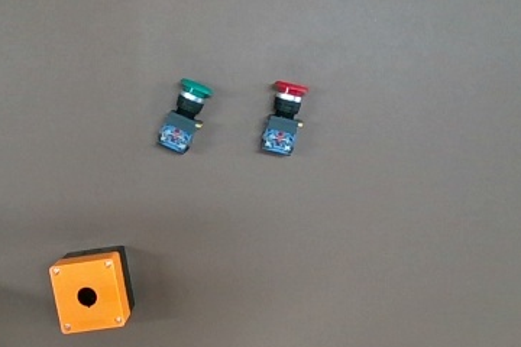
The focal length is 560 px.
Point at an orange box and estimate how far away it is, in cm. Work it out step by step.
Position in the image: (93, 292)
Endpoints: (54, 296), (130, 285)
Size in the image = sqrt((130 - 54)^2 + (296 - 285)^2) = 77 px
Physical size ≈ 8.4 cm
Depth = focal length * physical size / size in the image = 560 * 8.4 / 77 = 61.1 cm
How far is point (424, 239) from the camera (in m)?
0.655
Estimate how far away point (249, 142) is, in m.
0.647
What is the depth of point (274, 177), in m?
0.652
